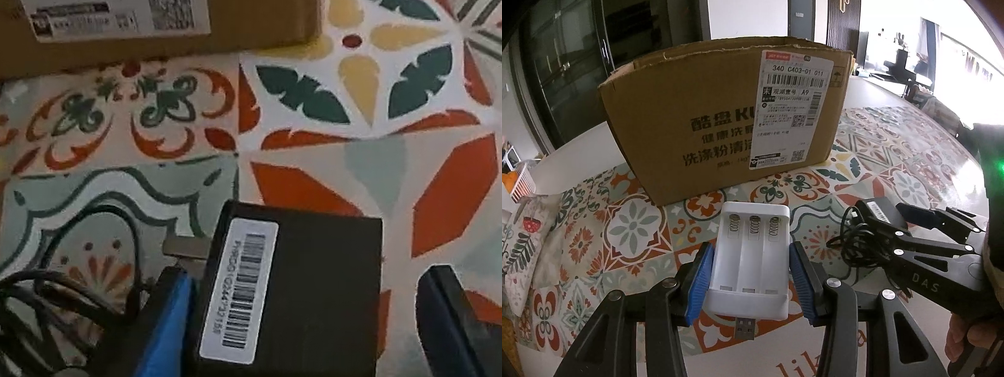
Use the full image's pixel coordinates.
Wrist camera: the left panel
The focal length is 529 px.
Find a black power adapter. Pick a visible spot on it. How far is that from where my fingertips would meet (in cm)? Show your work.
Where the fingertips would meet: at (310, 289), depth ≈ 12.9 cm
Black power adapter: at (289, 312), depth ≈ 11.2 cm
Forward = object depth − fingertip depth = 11.2 − 12.9 = -1.7 cm
Right of the fingertips ≈ -0.5 cm
Down from the fingertips ≈ 0.1 cm
Straight-line distance = √(forward² + right² + down²) = √((-1.7)² + (-0.5)² + 0.1²) = 1.8 cm
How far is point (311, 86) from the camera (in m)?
0.196
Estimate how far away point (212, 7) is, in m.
0.190
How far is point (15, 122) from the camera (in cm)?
20.1
